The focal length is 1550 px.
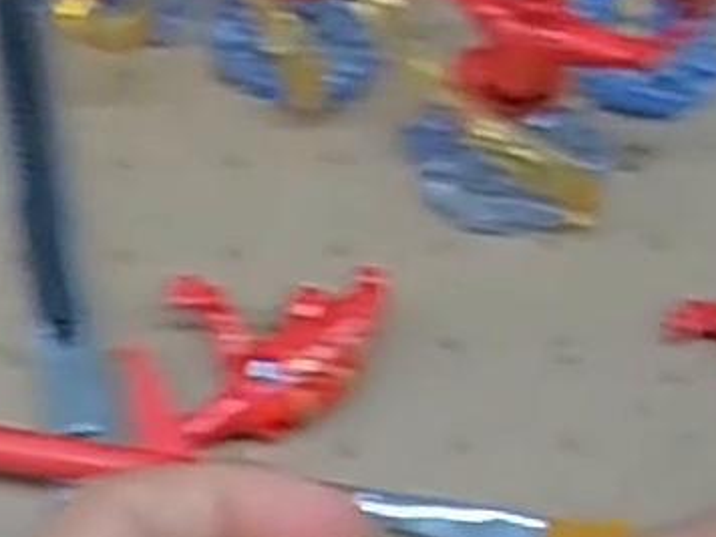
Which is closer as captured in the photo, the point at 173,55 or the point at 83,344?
the point at 83,344

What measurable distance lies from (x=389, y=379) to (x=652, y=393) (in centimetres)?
4.7

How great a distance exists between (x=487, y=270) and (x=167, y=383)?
0.209 ft

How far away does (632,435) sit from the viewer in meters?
0.277

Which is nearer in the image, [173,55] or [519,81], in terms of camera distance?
[519,81]

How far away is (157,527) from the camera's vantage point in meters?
0.230

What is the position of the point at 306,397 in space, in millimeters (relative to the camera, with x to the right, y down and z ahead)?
(-9, 22, 269)

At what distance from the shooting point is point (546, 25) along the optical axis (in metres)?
0.271

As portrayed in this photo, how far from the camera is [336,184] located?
0.300 metres

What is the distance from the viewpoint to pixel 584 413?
28.0 cm

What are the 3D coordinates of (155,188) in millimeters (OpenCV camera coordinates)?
(-39, -15, 295)

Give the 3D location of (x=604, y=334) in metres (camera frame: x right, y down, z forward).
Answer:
(0.045, 0.012, 0.287)

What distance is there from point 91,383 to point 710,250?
0.118 metres

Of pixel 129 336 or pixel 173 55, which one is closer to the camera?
pixel 129 336

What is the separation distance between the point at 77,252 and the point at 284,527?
0.247 ft

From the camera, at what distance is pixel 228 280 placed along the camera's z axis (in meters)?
0.289

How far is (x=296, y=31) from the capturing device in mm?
301

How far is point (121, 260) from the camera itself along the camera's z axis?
11.29 inches

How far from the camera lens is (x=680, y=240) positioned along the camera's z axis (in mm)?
297

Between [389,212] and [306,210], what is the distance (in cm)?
1.6

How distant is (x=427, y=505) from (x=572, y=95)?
9.5 centimetres
